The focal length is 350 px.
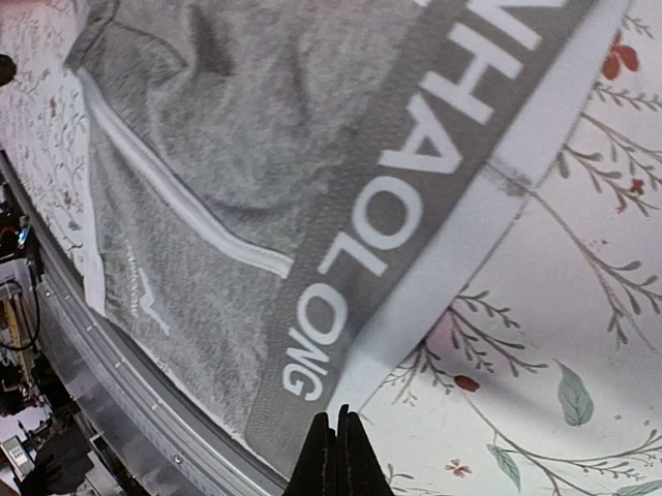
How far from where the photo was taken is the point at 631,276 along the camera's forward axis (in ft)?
0.21

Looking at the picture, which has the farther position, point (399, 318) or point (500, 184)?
point (399, 318)

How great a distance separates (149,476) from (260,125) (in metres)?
0.59

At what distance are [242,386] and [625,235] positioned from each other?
168 mm

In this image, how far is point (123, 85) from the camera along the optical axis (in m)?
0.14

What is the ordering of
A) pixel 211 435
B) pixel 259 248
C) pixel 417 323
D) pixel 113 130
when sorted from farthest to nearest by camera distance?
pixel 211 435, pixel 113 130, pixel 259 248, pixel 417 323

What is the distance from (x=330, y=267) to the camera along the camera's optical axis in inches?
4.37

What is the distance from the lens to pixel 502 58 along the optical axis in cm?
6.7

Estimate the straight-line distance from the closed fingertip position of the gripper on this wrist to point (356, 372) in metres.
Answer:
0.03

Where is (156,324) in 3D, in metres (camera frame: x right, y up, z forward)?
(-0.106, -0.048, 0.192)

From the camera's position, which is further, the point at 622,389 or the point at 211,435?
the point at 211,435

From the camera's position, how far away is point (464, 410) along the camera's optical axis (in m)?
0.10

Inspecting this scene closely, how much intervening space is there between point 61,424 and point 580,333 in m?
3.47

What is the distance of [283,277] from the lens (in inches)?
4.83

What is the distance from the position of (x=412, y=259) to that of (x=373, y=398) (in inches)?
2.26

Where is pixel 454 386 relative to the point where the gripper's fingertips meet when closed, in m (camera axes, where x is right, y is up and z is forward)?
(0.037, 0.008, 0.008)

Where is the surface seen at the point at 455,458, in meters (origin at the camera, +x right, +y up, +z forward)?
(0.046, -0.079, 0.110)

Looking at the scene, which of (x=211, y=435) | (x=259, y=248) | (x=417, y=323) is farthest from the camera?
(x=211, y=435)

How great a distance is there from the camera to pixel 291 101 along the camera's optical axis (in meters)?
0.10

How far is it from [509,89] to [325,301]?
0.277 ft

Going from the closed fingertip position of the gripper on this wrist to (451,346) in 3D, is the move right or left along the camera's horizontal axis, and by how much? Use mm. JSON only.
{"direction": "right", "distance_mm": 34}

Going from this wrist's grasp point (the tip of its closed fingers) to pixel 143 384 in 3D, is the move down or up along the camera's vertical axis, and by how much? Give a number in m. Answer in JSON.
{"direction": "down", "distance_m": 0.063}

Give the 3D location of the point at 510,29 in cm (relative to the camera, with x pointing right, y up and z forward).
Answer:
(4.1, 5.0, 6.4)

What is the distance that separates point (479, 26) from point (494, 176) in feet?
0.12

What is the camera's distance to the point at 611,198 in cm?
6.4

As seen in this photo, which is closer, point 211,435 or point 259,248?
point 259,248

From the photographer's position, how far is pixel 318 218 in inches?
4.23
